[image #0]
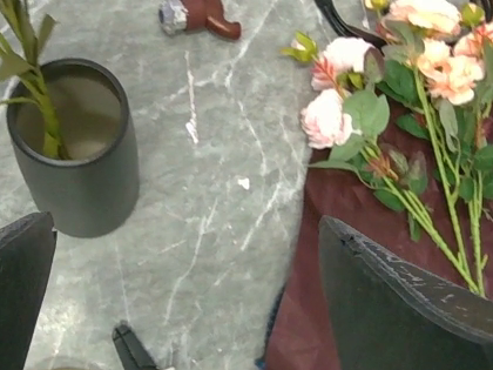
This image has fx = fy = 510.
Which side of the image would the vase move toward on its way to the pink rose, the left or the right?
Right

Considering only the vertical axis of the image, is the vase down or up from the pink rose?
Down

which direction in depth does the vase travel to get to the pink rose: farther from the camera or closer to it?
Farther

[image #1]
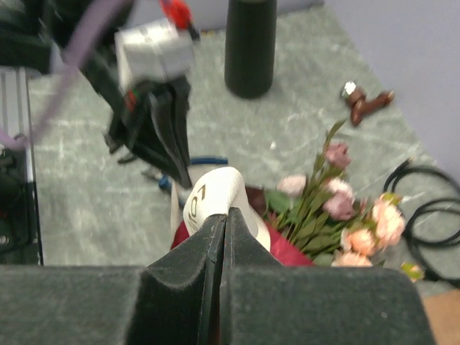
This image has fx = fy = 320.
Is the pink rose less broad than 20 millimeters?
No

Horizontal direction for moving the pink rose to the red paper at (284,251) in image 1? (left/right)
Left

